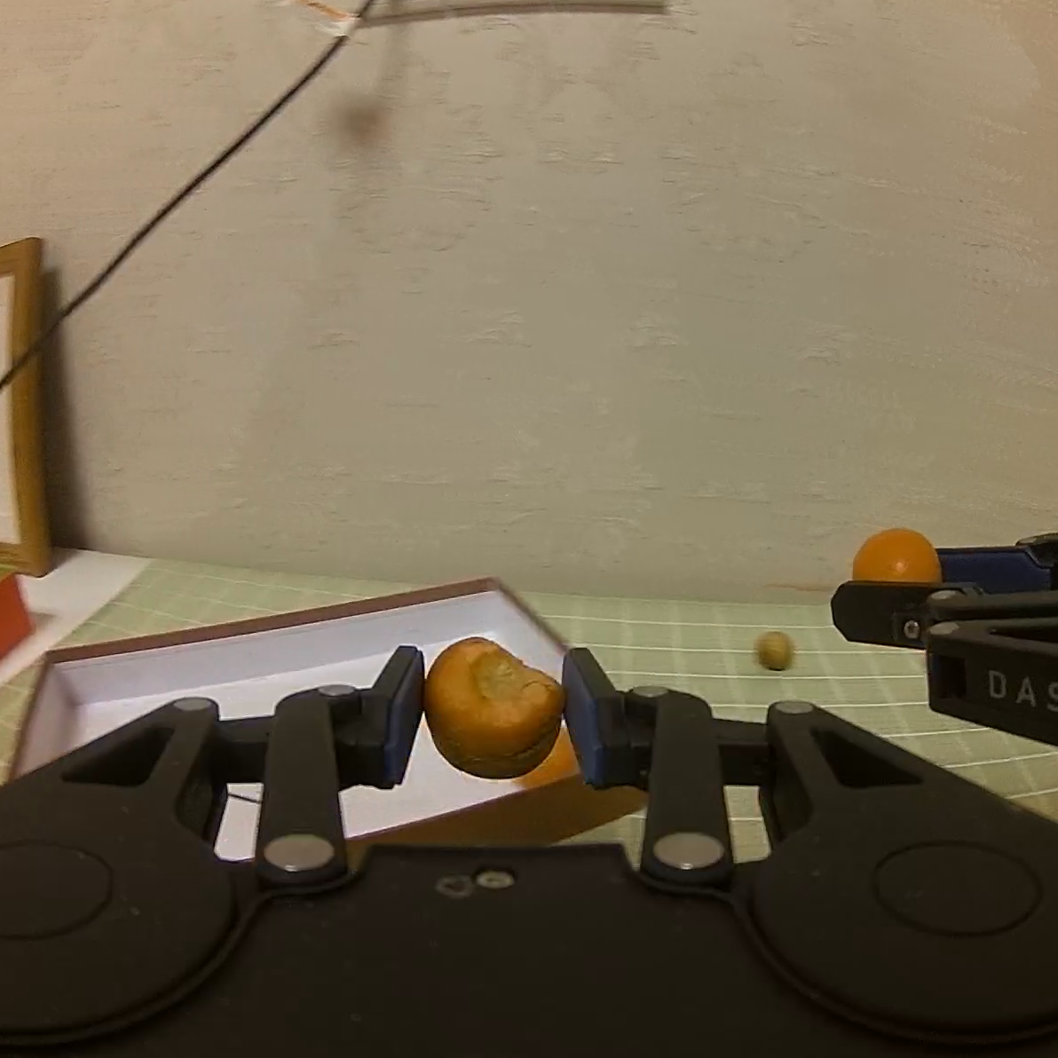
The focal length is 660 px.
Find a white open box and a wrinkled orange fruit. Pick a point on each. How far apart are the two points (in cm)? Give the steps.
White open box: at (229, 686), depth ≈ 41.6 cm
Wrinkled orange fruit: at (491, 717), depth ≈ 12.6 cm
Gap in the image plane ≈ 20.0 cm
Depth gap = 41.6 - 12.6 = 29.0 cm
Distance = √(gap in the image plane² + depth gap²) = √(20.0² + 29.0²) = 35.2 cm
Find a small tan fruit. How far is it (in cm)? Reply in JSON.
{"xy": [775, 651], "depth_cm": 42.6}
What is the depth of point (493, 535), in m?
0.568
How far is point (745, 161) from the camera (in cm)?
43.5
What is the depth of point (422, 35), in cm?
43.7
